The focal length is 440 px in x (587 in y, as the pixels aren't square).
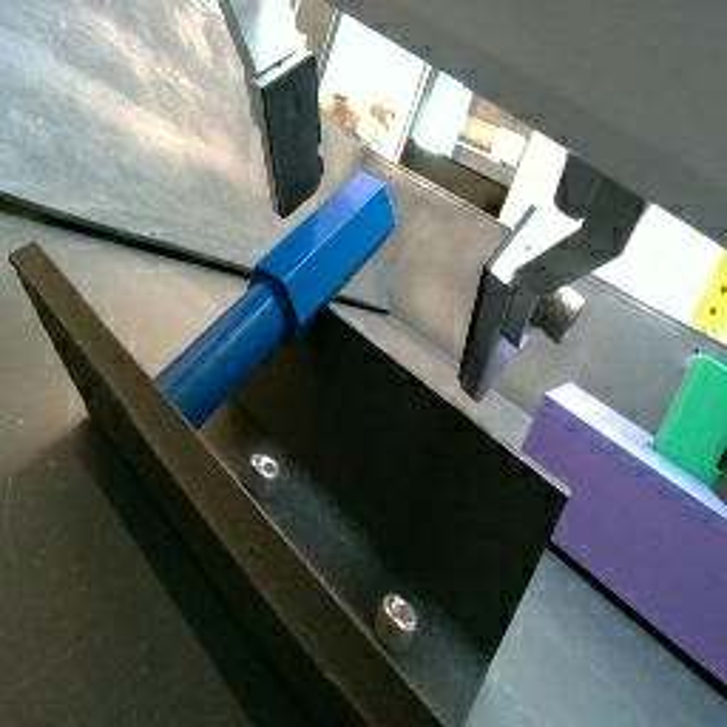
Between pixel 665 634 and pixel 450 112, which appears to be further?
pixel 450 112

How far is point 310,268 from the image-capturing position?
136mm

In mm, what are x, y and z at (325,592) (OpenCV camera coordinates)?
(-4, 23, 60)

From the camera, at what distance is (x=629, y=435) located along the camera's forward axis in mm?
278

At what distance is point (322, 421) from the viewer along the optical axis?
0.152 m

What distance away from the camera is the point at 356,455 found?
0.145 m

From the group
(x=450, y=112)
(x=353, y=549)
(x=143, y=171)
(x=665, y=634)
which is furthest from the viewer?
(x=450, y=112)

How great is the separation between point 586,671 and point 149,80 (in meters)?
0.372

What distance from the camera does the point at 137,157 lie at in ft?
0.971

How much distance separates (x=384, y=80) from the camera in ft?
9.222

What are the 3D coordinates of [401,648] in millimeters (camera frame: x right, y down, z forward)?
(11, 52, 108)

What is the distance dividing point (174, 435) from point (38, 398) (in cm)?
8.2

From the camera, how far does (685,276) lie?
0.567 metres

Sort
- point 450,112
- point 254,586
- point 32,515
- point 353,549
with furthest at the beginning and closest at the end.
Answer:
point 450,112
point 353,549
point 32,515
point 254,586

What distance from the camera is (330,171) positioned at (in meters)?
0.544

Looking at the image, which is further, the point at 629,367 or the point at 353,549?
the point at 629,367

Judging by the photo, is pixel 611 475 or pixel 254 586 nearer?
pixel 254 586

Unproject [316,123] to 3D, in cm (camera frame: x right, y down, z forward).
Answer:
(-1.4, -6.3, 15.5)

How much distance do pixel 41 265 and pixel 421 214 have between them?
0.546m

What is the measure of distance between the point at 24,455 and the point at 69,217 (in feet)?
0.588

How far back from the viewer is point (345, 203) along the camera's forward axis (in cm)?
15.4

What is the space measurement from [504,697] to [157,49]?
384 mm

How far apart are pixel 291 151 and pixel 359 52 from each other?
3168 mm
